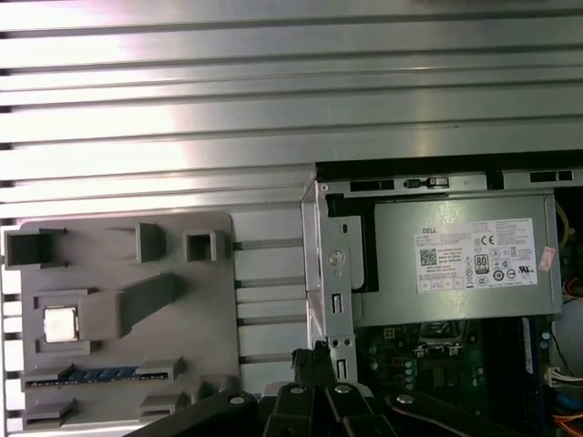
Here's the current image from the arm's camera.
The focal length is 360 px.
Q1. Before I do anything, I need to know how wide the grey power supply is. Tell me briefly.
A1. For the grey power supply, the width is 7.7 centimeters.

Q2. For this photo, is the cpu or the grey power supply closer to the camera? Use a full sentence.
A2. In the comparison between the cpu and the grey power supply, the closer to the camera is the grey power supply.

Q3. Camera distance of the long thin memory stick? Use a full sentence.
A3. From the lens, the long thin memory stick is about 35.6 centimeters away.

Q4. Whats the length of the grey power supply
Use a full sentence.
A4. The object referred to as the grey power supply is roughly 11.3 centimeters long.

Q5. In the actual world, the long thin memory stick @ column 101, row 373 is how far from the grey power supply @ column 455, row 264? Use a full sentence.
A5. The 3D distance between the long thin memory stick and the grey power supply comes to 34.3 centimeters.

